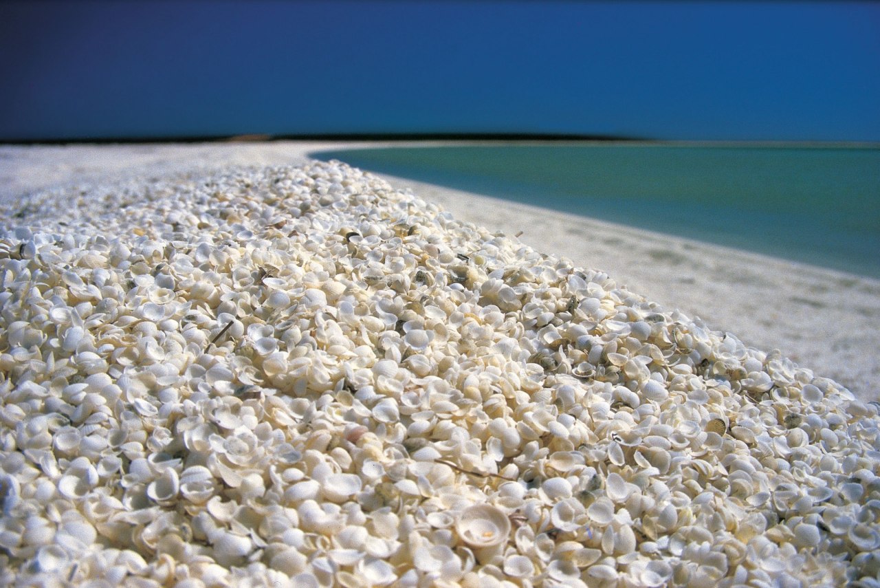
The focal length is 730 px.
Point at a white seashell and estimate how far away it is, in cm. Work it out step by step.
Location: (483, 525)
Opposite edges: (455, 524), (509, 528)
Apparent size = √((509 - 455)² + (528 - 524)²) = 54 px
Real size ≈ 1.3 cm
Distance = focal length · real size / apparent size = 730 · 1.3 / 54 = 17.6 cm
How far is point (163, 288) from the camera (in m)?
0.242
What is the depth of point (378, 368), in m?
0.209
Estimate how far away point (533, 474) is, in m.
0.192
